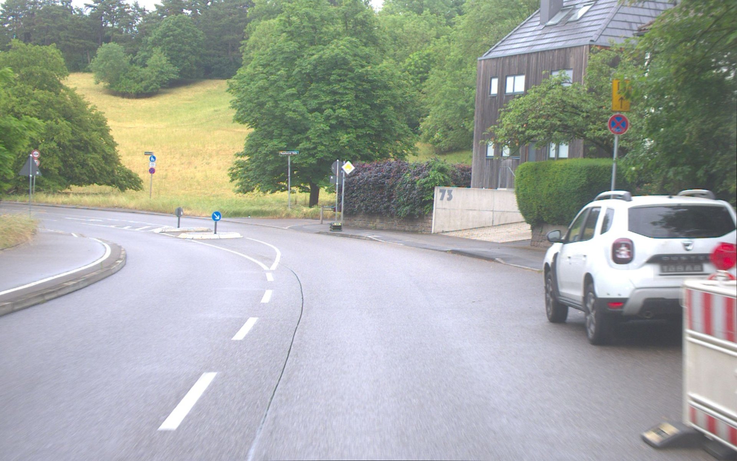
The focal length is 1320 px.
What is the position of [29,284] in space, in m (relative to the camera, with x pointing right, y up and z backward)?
(-5.46, -0.95, -21.34)

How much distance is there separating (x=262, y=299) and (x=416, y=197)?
32.4m

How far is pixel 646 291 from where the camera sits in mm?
13693

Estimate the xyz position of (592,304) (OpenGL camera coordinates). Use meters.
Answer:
(2.62, -0.90, -15.22)

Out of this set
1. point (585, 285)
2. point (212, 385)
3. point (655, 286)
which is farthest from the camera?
point (585, 285)

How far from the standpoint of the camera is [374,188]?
58.8 meters

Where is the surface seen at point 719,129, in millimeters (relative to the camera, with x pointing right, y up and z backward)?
(6157, 1674, -22932)

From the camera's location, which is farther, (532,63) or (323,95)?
(323,95)

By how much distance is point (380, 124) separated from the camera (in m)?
78.6

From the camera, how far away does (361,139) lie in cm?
7760

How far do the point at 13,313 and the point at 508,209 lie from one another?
36.0 m

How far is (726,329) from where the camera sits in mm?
7735

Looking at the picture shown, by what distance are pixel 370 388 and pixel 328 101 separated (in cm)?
6776

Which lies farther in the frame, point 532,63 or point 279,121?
point 279,121

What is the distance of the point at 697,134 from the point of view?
23.9 m

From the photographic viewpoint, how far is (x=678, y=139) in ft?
80.4

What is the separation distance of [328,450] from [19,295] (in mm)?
12046

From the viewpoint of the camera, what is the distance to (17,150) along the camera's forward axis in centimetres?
3796

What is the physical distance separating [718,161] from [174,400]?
17.2 metres

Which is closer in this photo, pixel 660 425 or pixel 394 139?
pixel 660 425

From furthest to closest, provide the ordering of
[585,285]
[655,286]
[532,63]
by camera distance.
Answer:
[532,63] > [585,285] > [655,286]

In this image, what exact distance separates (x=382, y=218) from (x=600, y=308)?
4432 cm

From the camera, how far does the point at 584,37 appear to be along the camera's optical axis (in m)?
54.4
